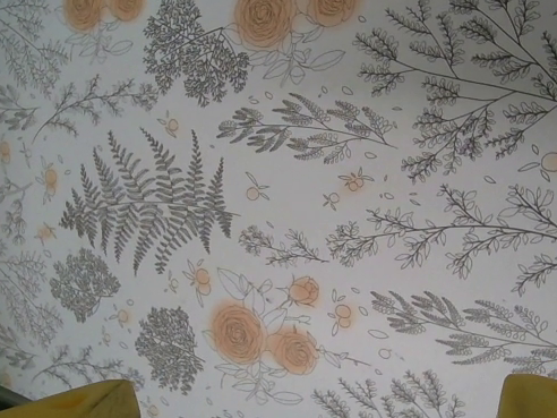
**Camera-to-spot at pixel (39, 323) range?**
The spot at pixel (39, 323) sits about 37.5 cm away.

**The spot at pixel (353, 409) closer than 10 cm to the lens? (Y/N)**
N

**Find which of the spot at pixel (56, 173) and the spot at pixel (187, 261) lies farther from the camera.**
The spot at pixel (56, 173) is farther.

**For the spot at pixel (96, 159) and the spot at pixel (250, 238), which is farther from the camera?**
The spot at pixel (96, 159), by depth.

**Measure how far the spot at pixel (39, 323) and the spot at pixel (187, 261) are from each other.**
It's about 17.0 cm.

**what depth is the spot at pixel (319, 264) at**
Depth: 25.1 cm.

